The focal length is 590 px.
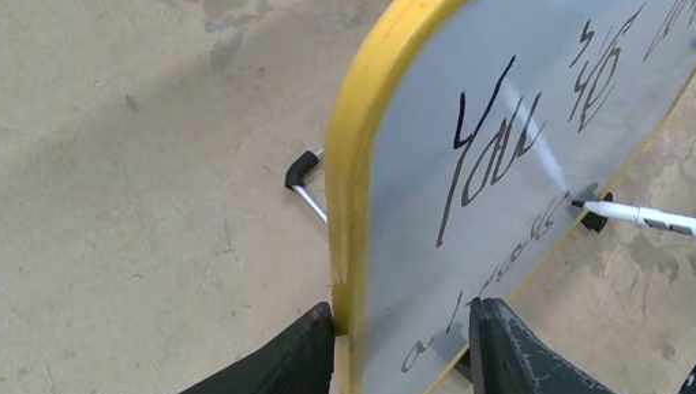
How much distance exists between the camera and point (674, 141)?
461mm

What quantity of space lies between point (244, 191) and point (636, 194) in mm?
294

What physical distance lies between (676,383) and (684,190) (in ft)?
0.525

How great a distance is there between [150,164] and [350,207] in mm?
270

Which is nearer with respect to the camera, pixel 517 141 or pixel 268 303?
pixel 517 141

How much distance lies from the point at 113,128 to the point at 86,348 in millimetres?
120

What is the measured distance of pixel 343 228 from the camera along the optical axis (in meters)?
0.108

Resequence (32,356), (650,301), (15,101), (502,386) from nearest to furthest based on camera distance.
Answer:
(502,386), (32,356), (15,101), (650,301)

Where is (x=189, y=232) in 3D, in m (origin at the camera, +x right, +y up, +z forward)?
(-0.085, -0.020, 0.340)

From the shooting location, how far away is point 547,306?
37.8 centimetres

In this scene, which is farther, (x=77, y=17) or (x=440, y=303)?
(x=77, y=17)

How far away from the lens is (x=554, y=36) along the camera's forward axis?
123 millimetres

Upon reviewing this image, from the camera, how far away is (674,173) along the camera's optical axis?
44.8 centimetres

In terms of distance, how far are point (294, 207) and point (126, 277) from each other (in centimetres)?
9.6

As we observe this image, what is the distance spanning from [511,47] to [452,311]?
14.0 centimetres

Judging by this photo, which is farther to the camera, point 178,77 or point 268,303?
point 178,77

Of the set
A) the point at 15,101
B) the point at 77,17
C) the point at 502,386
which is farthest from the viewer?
the point at 77,17

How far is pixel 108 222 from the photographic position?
13.08 inches

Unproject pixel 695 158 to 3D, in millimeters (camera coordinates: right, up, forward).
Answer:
(296, 33, 460)

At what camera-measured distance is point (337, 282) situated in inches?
5.00

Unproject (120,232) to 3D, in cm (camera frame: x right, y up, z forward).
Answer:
(-11.8, -1.9, 33.2)

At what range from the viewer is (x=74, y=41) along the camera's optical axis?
365 millimetres

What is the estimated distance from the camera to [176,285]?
0.329 m
